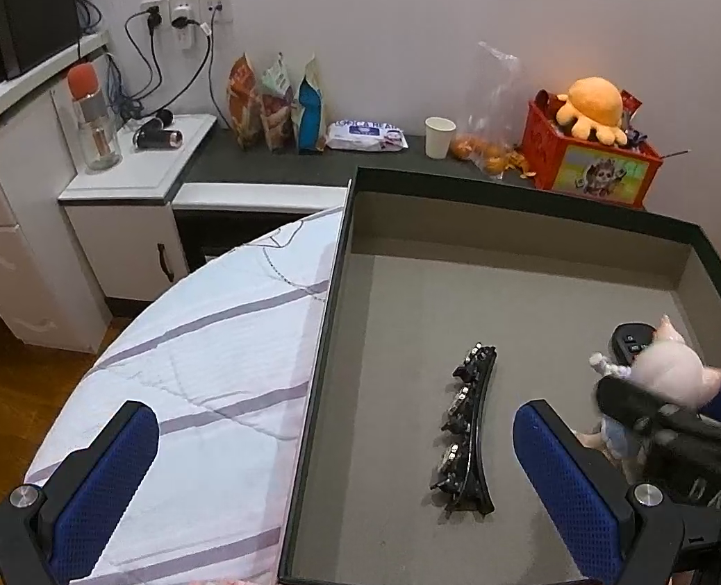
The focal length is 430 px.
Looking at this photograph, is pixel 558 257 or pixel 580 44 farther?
pixel 580 44

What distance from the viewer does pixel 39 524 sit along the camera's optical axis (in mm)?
53

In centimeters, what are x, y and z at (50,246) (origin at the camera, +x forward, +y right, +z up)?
(79.6, -71.3, 10.2)

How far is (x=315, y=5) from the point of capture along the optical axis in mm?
847

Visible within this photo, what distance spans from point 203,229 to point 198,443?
770 mm

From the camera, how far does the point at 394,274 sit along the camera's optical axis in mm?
281

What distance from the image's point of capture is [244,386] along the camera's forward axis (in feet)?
0.723

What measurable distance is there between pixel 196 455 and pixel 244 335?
0.078 meters

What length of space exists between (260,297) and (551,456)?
20.9cm

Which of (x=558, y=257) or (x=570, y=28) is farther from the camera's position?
(x=570, y=28)

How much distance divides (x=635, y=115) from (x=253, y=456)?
1301 mm

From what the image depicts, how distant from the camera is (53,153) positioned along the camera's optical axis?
2.480 feet

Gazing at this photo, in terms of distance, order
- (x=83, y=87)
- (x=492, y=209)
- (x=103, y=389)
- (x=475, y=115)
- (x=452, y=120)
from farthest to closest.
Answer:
(x=452, y=120), (x=475, y=115), (x=83, y=87), (x=492, y=209), (x=103, y=389)

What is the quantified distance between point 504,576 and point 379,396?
0.373ft

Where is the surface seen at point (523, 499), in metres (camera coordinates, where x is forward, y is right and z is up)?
(0.182, 0.081, -0.101)

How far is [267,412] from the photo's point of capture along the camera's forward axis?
21.1 cm

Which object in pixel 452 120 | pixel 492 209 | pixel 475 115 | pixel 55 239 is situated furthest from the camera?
pixel 452 120

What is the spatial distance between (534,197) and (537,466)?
0.709ft

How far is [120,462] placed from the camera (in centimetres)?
8.2

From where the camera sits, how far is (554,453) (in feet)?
0.283

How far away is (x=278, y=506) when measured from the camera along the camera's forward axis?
0.586 feet

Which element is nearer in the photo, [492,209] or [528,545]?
[528,545]

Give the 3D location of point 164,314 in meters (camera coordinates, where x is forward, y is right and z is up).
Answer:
(0.251, -0.124, -0.015)
